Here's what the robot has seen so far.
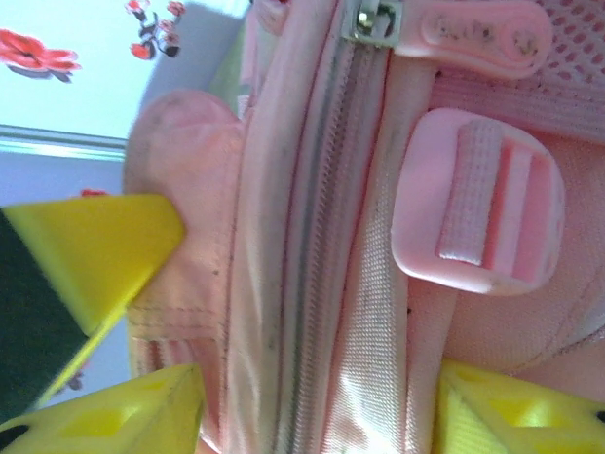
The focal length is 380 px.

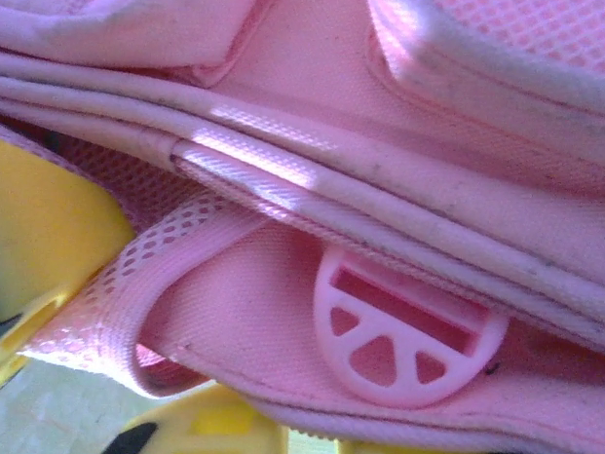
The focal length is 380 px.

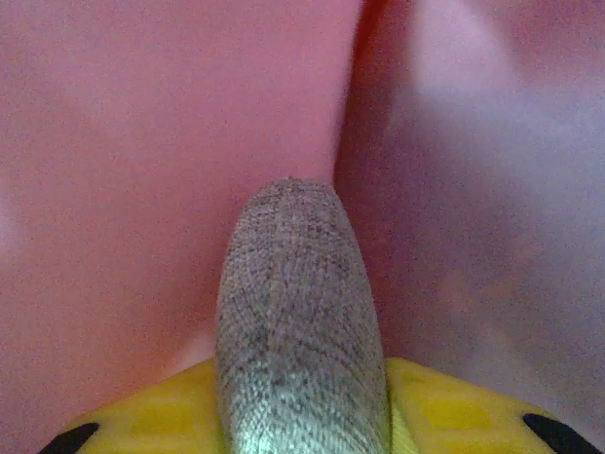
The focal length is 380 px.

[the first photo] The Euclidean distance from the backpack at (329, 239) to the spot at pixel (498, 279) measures 3.5 centimeters.
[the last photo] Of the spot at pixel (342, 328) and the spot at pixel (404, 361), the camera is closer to the spot at pixel (342, 328).
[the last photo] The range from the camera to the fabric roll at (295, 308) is 6.4 centimeters.
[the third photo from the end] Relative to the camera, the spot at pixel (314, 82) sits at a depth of 8.0 centimeters.
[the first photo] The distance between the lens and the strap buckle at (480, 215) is 7.3 centimeters.
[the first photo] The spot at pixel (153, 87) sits 58.9 centimeters from the camera.
